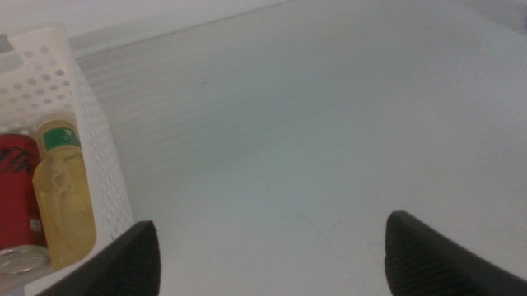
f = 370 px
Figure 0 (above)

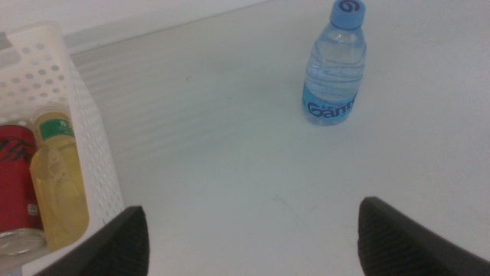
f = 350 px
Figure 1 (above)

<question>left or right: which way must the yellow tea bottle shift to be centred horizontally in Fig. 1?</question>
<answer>right</answer>
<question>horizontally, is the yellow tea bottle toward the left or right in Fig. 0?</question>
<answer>left</answer>
